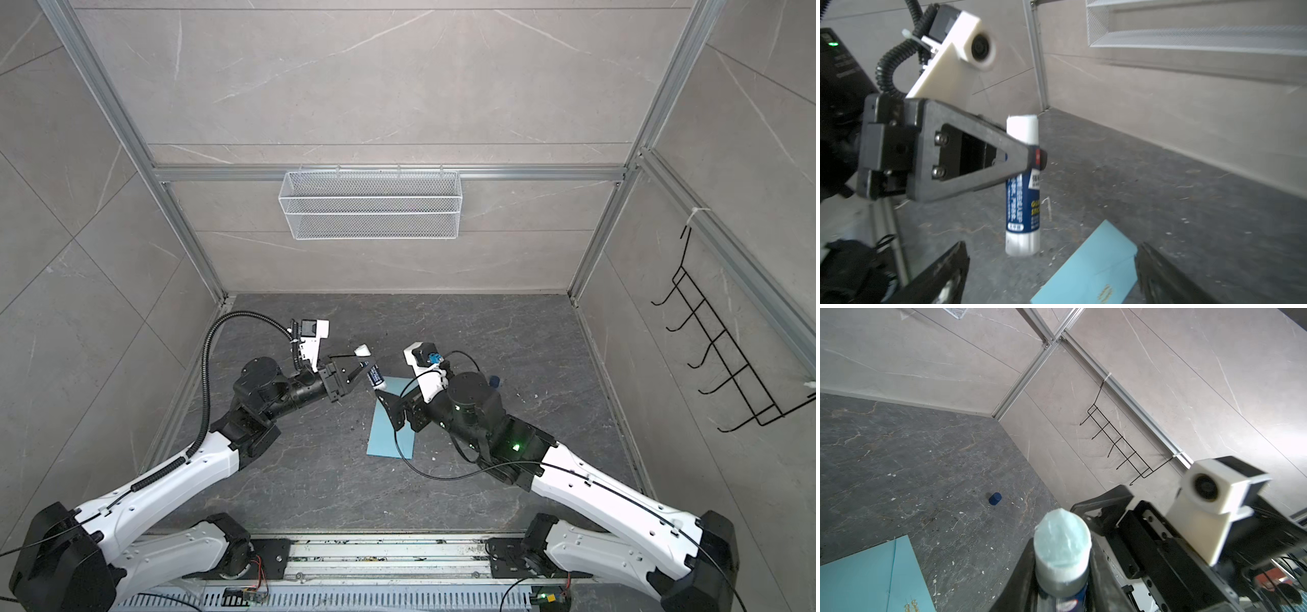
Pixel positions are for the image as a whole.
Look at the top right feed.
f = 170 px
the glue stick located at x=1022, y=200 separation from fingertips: 3.6 cm
